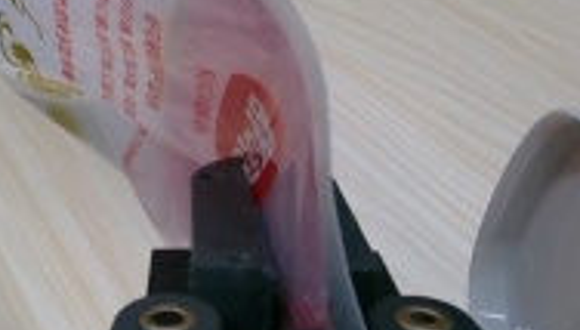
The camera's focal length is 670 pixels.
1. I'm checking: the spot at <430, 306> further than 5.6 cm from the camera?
yes
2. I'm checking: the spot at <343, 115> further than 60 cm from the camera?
no
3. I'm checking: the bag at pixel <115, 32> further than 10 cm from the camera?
yes
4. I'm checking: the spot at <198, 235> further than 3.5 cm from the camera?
yes
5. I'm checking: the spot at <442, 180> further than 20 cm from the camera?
yes
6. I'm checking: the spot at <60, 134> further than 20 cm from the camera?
yes
